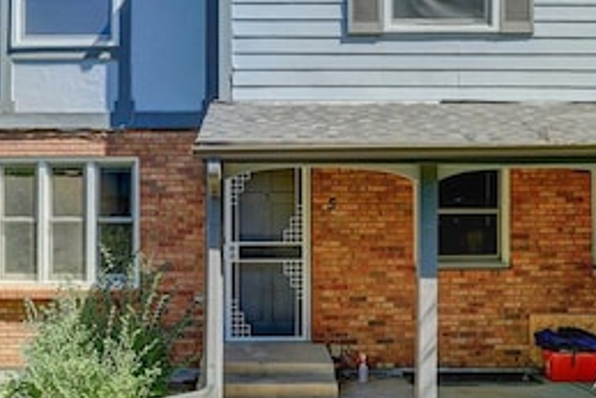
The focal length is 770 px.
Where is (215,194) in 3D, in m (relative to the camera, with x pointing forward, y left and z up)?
(7.97, 0.87, 0.06)

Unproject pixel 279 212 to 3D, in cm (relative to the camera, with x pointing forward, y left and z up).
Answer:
(992, 25, -16)

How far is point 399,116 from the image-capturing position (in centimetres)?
874

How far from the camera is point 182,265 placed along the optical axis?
31.3ft

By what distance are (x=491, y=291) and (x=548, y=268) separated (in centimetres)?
79

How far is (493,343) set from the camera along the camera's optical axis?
32.6 feet

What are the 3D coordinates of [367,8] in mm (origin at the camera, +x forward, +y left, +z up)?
(9100, -819, 2294)

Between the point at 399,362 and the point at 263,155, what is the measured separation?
144 inches

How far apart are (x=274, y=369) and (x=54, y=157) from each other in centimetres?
378

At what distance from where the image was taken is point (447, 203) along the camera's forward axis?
10038 mm

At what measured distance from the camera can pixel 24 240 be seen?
9.59m

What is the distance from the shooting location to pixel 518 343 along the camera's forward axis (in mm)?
9953

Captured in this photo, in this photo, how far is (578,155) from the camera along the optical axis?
7867 mm

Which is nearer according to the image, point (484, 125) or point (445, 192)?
point (484, 125)

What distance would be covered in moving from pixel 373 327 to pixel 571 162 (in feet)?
10.8

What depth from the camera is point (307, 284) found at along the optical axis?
9.84m

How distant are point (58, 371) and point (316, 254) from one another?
3.53 metres

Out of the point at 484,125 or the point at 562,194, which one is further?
the point at 562,194

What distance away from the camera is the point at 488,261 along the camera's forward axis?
32.8 feet

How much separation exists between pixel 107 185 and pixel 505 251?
16.8ft
